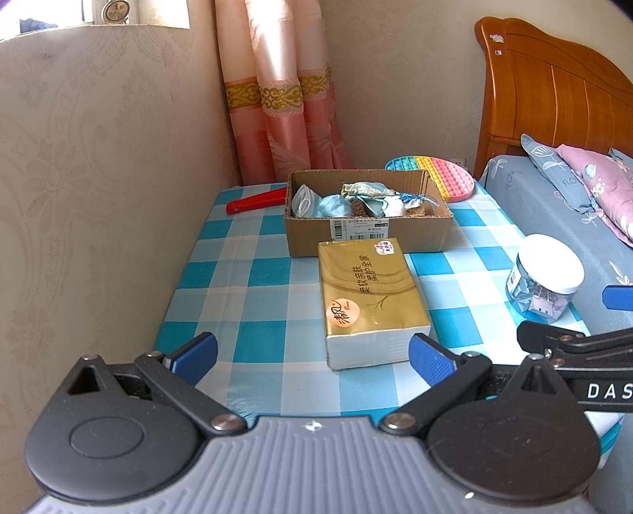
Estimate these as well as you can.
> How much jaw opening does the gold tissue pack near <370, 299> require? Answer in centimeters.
9.5
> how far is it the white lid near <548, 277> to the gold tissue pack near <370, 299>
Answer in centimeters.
21.2
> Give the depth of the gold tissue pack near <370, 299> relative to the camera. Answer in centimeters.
26.7
